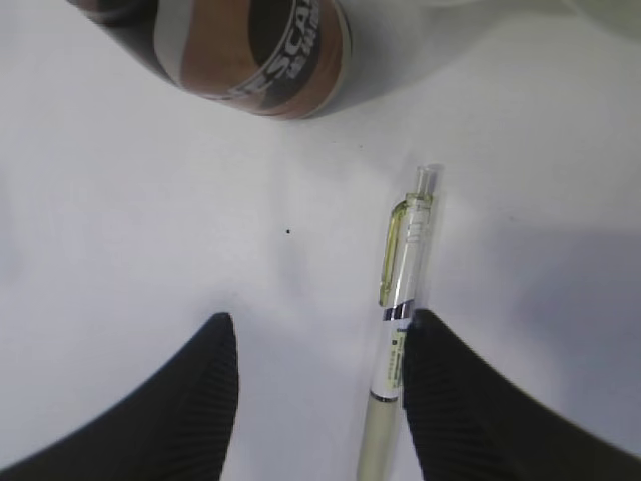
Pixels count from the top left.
[request] Sideways, where's the pen at column 408, row 230 compared to the fingertips?
[reply] right 0.039 m
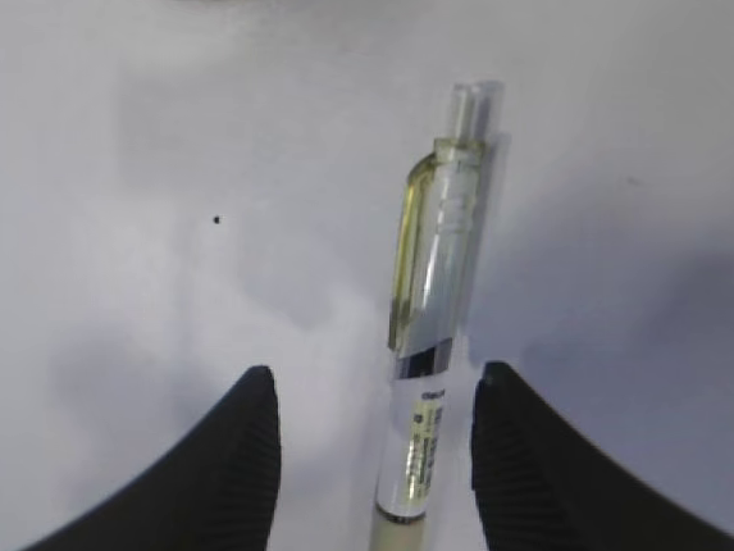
[request] Sideways, where's the pale translucent pen at column 436, row 235 compared to the fingertips?
[reply] right 0.014 m
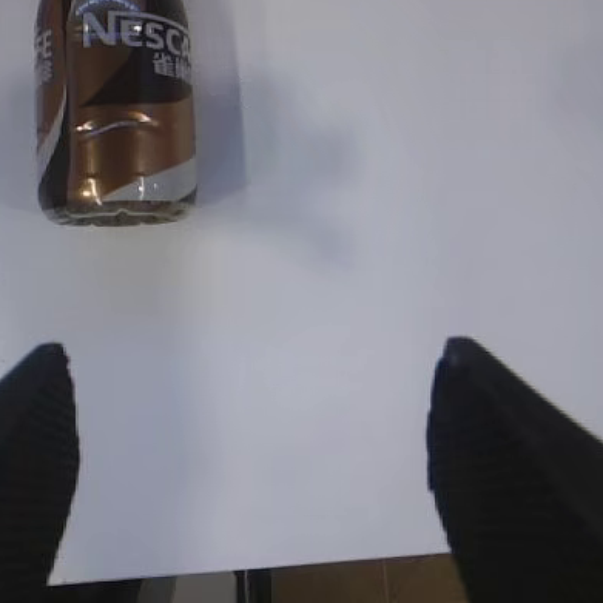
[request] Sideways, where's the coffee bottle at column 113, row 31 compared to the fingertips?
[reply] left 0.043 m
